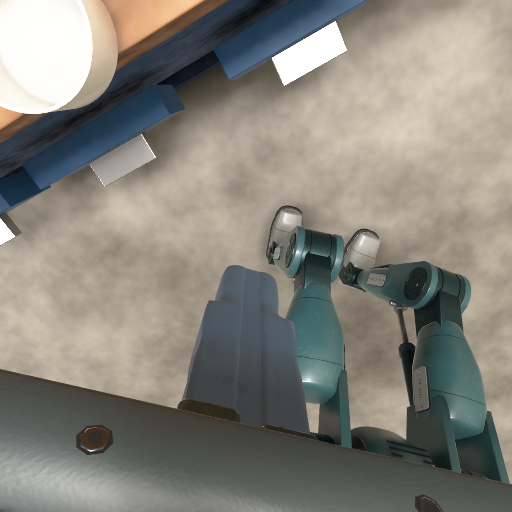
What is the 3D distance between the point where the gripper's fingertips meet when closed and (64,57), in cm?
28.1

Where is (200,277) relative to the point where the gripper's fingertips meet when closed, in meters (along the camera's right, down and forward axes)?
(-0.186, 0.060, 1.196)

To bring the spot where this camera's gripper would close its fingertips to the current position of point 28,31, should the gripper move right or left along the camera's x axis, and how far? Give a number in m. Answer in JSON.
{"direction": "left", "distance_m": 0.174}

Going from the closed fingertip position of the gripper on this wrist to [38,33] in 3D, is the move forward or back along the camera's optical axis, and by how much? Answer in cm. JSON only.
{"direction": "forward", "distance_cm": 15.7}

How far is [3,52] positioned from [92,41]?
0.353 feet

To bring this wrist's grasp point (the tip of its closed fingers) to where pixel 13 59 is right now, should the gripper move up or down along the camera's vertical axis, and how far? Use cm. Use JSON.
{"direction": "up", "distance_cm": 17.1}

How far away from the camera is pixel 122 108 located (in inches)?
29.79

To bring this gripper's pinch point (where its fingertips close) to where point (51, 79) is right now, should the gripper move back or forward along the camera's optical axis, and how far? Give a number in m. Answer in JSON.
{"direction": "forward", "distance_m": 0.170}

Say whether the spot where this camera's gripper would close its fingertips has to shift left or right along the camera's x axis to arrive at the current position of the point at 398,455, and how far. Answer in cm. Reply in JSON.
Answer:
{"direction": "right", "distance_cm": 19.7}

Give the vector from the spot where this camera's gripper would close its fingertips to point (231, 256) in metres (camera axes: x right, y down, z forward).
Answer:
(-0.078, -0.012, 1.164)

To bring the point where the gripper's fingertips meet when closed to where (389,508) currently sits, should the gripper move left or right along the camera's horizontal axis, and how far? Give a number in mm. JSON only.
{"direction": "right", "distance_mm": 24}

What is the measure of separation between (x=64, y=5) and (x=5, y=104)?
93mm

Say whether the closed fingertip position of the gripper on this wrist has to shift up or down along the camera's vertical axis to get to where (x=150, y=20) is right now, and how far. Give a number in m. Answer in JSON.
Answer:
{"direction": "up", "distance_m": 0.197}

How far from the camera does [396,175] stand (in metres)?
1.205

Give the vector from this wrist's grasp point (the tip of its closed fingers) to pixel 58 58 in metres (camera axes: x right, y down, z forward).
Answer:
(-0.154, -0.172, 0.164)

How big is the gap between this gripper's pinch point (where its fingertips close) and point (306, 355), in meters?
0.491

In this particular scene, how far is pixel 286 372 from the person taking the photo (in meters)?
0.099

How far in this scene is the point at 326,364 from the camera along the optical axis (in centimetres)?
61.3

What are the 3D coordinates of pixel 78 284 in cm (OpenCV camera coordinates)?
(-61.3, 9.8, 136.1)
